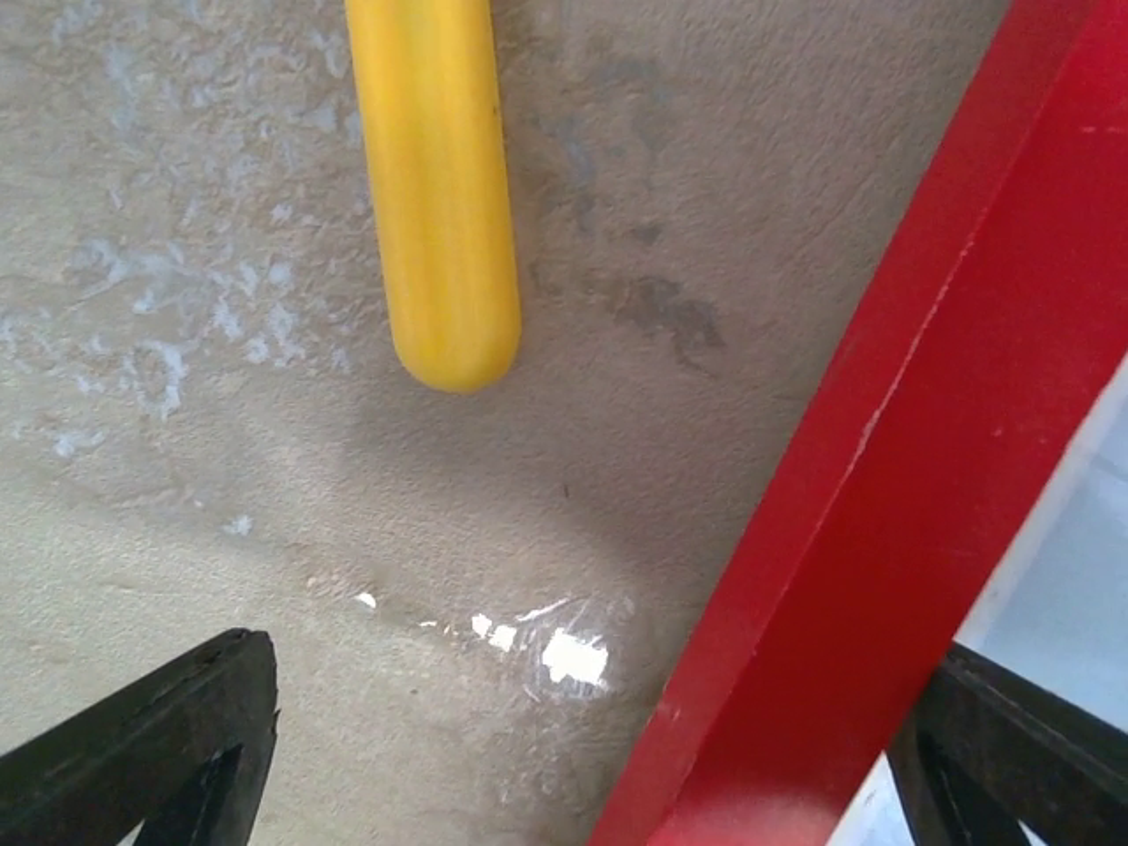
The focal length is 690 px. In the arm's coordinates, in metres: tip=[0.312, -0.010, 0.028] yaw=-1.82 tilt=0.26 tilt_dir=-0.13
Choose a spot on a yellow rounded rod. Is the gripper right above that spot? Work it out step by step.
Yellow rounded rod: at (425, 66)
Where the gripper would land: (579, 609)
Gap right in the picture: about -0.017 m
Gap up in the picture: about 0.078 m
Picture right, in the arm's axes = (cos(yaw), sin(yaw)) = (cos(-1.82), sin(-1.82)) = (-0.247, -0.969)
Picture up, in the arm's axes = (-sin(yaw), cos(yaw)) = (0.969, -0.247)
Move = gap right * picture right + gap up * picture up = -0.017 * (-0.247, -0.969) + 0.078 * (0.969, -0.247) = (0.080, -0.003) m
Target = tip + move = (0.312, -0.010) + (0.080, -0.003) = (0.392, -0.013) m
Distance to move = sqrt(0.080^2 + (-0.003)^2) = 0.080 m
Lined up (within 0.02 m)? 0.080 >= 0.02, so no
